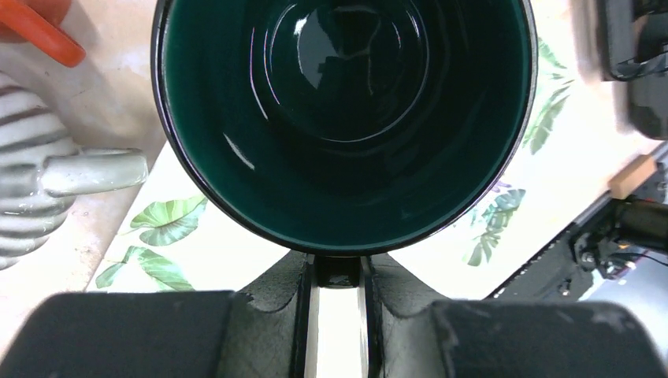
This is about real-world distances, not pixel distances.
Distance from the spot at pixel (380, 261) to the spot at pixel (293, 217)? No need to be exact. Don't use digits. thirty millimetres
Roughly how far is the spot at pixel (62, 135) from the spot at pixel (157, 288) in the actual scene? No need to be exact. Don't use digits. one hundred fifteen millimetres
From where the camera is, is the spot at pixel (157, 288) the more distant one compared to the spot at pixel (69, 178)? yes
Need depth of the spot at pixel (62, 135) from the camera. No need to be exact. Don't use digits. one hundred fifty-seven millimetres
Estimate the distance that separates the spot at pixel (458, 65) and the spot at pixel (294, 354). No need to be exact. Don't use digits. one hundred three millimetres
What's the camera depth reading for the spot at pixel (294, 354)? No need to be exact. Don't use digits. seventy-six millimetres
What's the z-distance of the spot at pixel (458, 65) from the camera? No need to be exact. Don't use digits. one hundred seventeen millimetres
